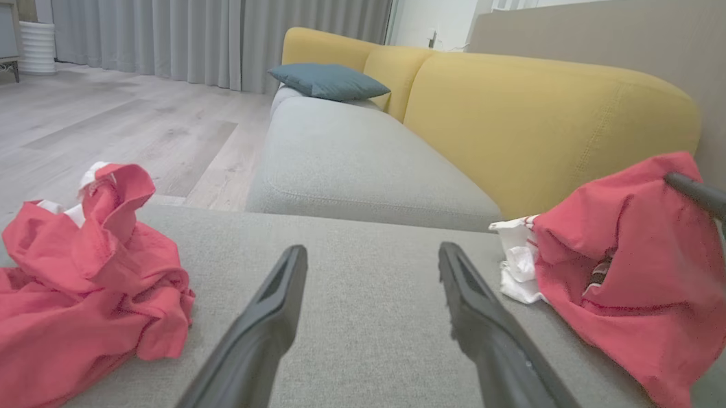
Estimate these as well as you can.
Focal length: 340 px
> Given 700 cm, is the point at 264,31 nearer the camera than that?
yep
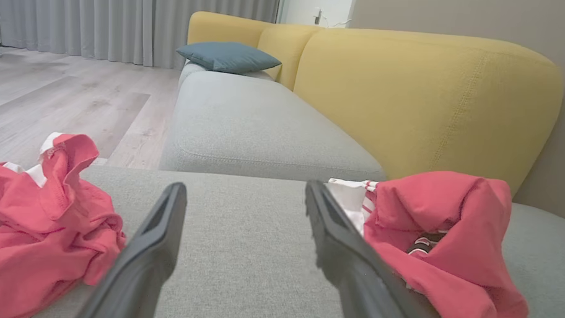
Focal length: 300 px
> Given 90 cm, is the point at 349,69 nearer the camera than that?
nope
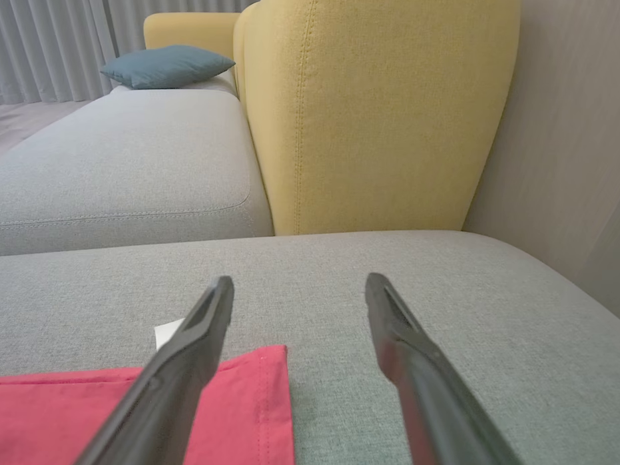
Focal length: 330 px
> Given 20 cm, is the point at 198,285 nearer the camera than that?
nope
